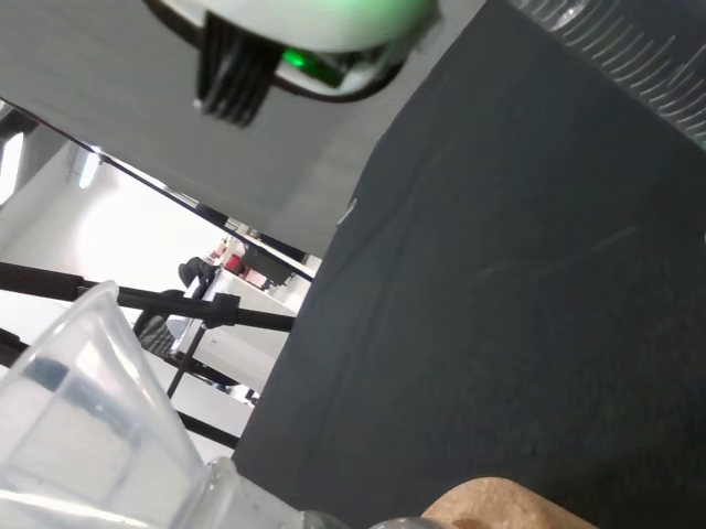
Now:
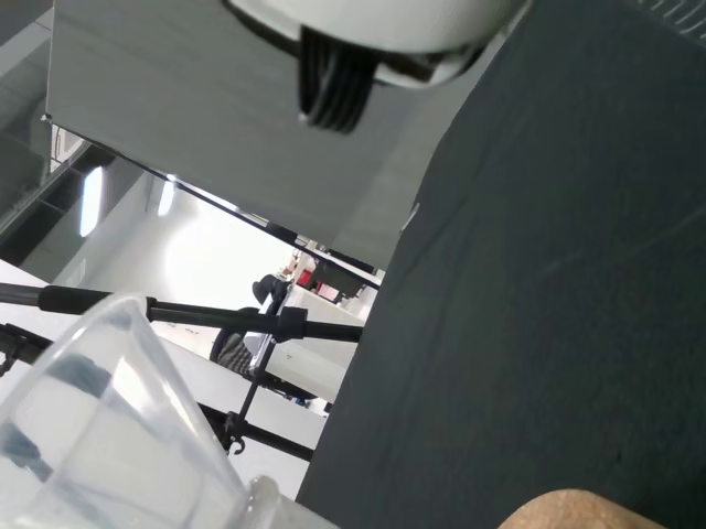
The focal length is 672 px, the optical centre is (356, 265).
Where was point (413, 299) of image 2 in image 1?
[347, 294]
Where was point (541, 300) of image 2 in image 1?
[471, 304]
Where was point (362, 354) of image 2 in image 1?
[293, 344]
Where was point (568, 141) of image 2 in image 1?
[504, 157]
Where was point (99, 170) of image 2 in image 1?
[20, 136]
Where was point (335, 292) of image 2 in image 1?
[263, 279]
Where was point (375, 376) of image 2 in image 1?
[306, 366]
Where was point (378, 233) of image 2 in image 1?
[311, 223]
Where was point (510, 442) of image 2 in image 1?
[436, 434]
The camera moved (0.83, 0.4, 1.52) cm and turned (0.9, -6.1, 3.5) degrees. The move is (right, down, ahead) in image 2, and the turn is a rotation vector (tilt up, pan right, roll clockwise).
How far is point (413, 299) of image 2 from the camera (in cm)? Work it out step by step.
In image 1: (347, 294)
Lens distortion: small
With the camera's turn undone = (347, 294) rotated by (-0.9, 6.1, -3.5) degrees = (421, 303)
Disparity in x = 421 - 413 = 8 px, too small to triangulate
Depth ~ 55.5 cm
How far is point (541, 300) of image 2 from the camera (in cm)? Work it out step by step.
In image 1: (471, 304)
Lens distortion: small
With the camera's turn undone = (471, 304) rotated by (-0.9, 6.1, -3.5) degrees = (549, 306)
Disparity in x = 549 - 541 = 8 px, too small to triangulate
Depth ~ 29.4 cm
